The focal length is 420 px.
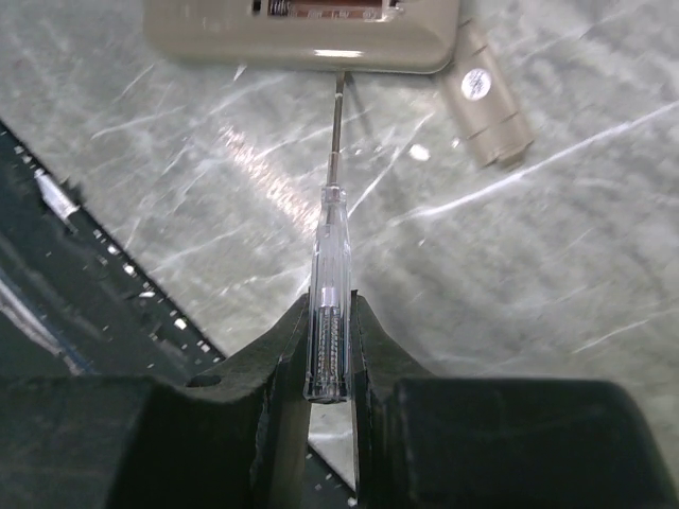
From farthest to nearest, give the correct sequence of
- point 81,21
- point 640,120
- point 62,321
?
point 62,321, point 81,21, point 640,120

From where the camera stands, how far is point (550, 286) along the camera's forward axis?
173 mm

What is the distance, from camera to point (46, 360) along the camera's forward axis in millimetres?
225

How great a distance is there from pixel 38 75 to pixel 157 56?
0.068m

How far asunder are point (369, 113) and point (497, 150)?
0.055 meters

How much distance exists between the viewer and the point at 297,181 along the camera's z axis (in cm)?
18.9

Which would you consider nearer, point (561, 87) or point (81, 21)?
point (561, 87)

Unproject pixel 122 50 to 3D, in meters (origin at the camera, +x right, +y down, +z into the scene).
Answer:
(-0.108, -0.097, 0.198)

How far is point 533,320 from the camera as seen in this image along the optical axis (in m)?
0.176

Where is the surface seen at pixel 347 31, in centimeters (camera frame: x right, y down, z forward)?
(0.0, -8.7, 16.2)

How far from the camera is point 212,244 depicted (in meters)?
0.201

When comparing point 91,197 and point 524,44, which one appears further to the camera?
point 91,197

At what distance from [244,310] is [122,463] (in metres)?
0.175

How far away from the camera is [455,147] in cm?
17.3

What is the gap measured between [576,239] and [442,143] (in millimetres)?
67

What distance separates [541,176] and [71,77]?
226mm

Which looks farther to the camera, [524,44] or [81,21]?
[81,21]

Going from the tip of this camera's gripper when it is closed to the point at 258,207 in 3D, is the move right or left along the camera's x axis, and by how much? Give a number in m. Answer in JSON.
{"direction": "left", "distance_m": 0.036}

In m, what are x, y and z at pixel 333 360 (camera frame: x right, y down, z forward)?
(-0.004, 0.029, 0.111)

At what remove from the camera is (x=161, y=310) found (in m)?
0.210

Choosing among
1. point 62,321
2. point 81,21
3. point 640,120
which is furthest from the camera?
point 62,321

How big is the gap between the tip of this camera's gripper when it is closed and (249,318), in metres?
0.068

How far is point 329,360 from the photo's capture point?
0.363 ft

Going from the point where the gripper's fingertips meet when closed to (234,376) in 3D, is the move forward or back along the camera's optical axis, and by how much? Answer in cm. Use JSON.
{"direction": "back", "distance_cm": 7.2}

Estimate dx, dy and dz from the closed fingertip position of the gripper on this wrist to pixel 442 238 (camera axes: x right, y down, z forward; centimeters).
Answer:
(4.6, -2.4, 3.0)

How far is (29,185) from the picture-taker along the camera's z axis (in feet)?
0.710
